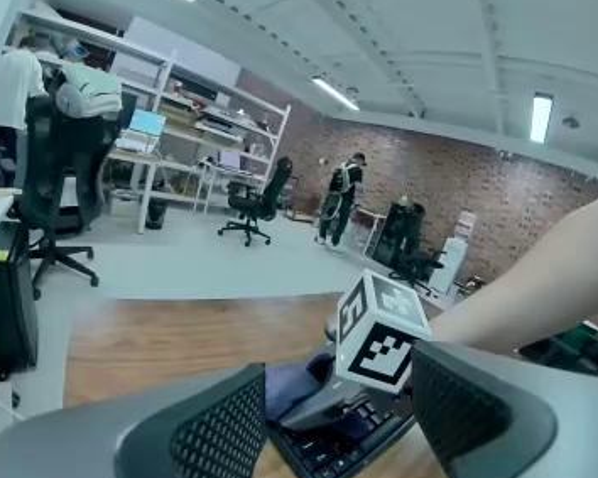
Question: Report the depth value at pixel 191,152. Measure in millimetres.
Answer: ~4458 millimetres.

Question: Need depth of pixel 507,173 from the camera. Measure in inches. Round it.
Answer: ~121 inches.

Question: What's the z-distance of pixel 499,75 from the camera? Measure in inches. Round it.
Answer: ~78 inches.

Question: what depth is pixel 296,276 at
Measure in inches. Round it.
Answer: ~104 inches.

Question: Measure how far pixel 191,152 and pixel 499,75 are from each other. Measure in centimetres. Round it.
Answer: ~487 centimetres.

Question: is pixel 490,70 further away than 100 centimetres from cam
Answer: Yes.

